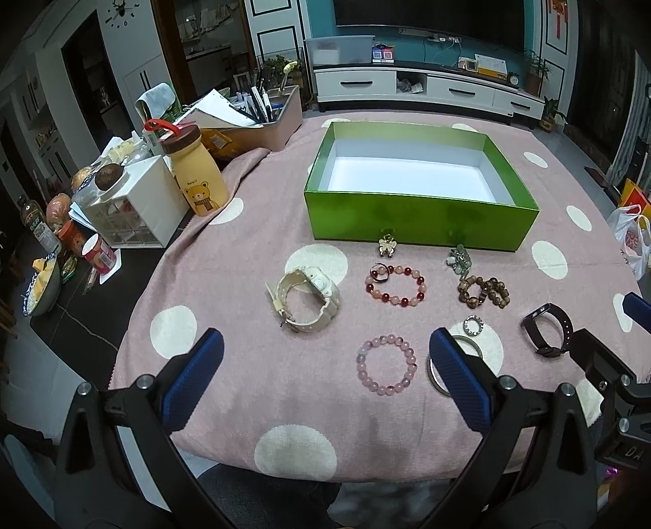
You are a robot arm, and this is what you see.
Prompt: Estimate the distance between the camera and the pink polka-dot cloth at (244, 252).
Response: around 31.1 centimeters

Prompt: Tell me the distance from the camera to the open green box at (419, 222).
Response: around 25.9 centimeters

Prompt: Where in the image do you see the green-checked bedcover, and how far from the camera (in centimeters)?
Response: I don't see any green-checked bedcover in this image.

Prompt: Point to a cream watch, then give the depth in centimeters.
Response: (303, 299), 26.1 centimeters

Prompt: Estimate the distance between the camera and the spot at pixel (202, 360).
Response: around 8.5 centimeters

Prompt: What's the depth to the yellow bear bottle?
Response: around 31.7 centimeters

